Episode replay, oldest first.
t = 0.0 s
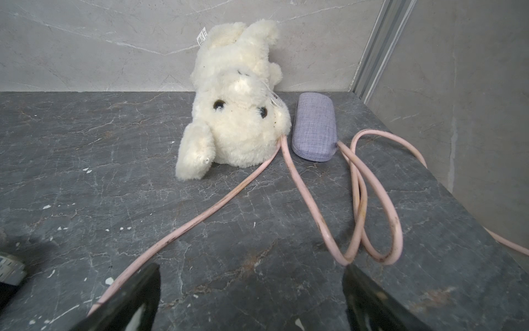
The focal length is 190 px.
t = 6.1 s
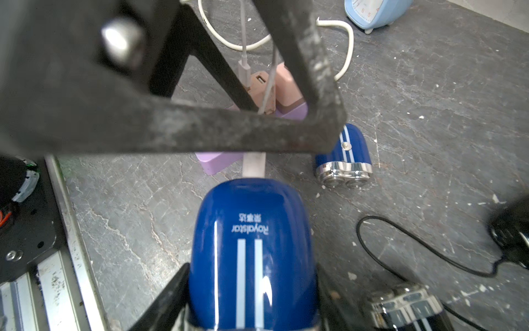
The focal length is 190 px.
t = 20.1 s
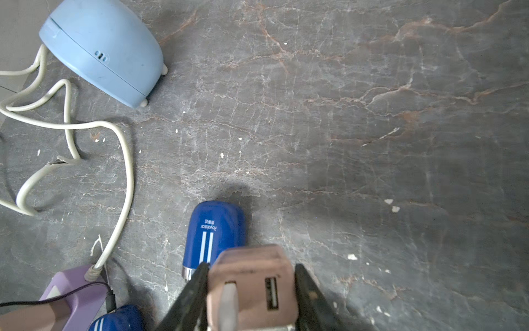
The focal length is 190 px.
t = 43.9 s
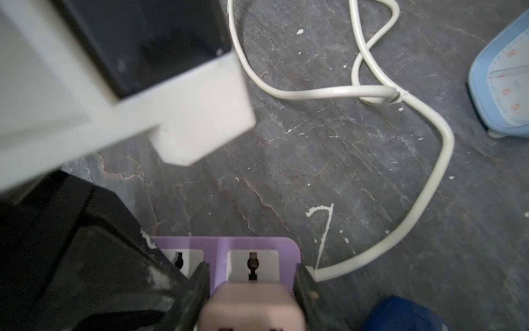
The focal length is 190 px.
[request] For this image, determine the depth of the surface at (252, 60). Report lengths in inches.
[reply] 8.4in
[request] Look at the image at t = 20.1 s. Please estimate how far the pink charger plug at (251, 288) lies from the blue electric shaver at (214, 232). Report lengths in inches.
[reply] 3.5in
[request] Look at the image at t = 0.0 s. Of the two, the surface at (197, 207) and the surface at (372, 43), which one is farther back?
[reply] The surface at (372, 43)
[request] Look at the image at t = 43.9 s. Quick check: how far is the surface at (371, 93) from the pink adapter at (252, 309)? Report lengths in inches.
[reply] 5.4in
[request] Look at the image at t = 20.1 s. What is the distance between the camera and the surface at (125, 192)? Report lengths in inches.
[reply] 9.2in
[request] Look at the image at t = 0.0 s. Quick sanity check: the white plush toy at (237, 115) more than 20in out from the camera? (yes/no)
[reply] No
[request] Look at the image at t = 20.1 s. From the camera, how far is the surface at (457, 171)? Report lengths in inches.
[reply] 5.9in
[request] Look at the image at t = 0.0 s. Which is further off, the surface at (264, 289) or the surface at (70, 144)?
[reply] The surface at (70, 144)
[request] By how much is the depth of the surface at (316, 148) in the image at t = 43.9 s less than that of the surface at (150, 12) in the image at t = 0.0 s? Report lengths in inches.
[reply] 6.4in
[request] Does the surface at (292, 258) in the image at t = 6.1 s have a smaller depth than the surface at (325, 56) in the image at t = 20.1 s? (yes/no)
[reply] Yes
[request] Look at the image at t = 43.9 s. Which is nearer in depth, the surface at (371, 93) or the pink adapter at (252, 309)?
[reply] The pink adapter at (252, 309)
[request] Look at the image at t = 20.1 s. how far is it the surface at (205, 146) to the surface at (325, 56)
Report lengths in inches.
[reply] 6.3in
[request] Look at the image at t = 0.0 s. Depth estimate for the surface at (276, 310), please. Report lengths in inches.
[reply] 6.0in
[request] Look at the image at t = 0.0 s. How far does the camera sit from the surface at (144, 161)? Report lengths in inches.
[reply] 10.0in
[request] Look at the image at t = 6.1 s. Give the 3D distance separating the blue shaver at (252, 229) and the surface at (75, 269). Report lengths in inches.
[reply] 8.8in
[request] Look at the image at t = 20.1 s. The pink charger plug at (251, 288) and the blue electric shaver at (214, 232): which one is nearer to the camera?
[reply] The pink charger plug
